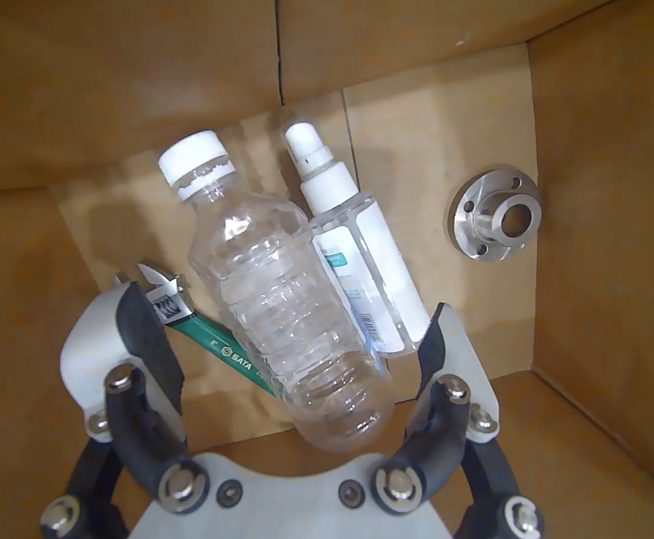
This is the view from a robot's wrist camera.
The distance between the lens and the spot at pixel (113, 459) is 0.067 meters.
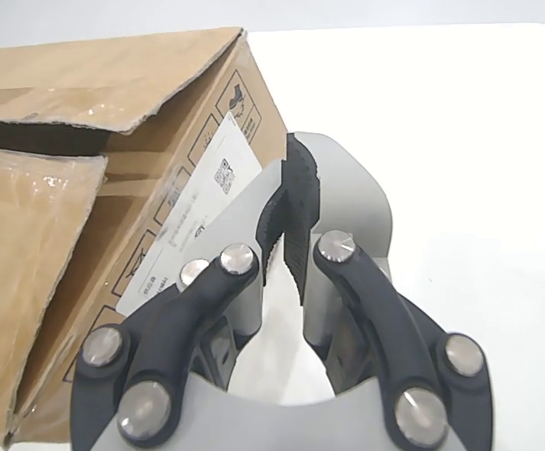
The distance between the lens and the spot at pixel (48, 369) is 0.153 meters.
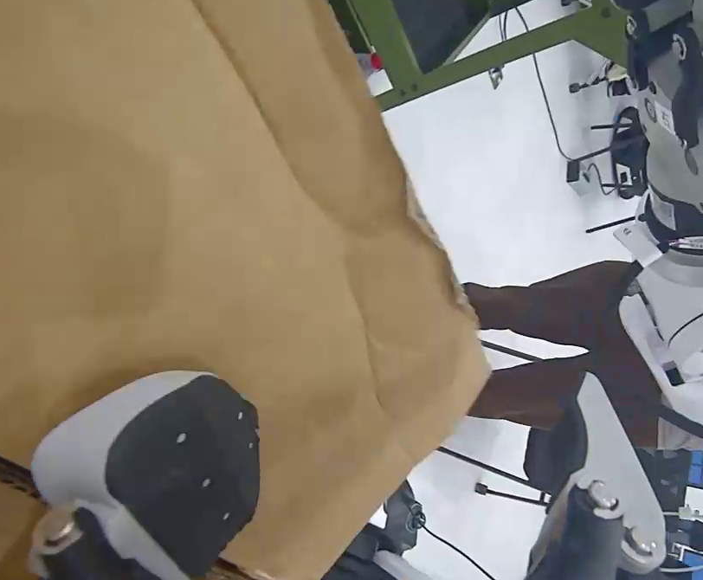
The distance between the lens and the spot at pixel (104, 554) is 0.061 meters.
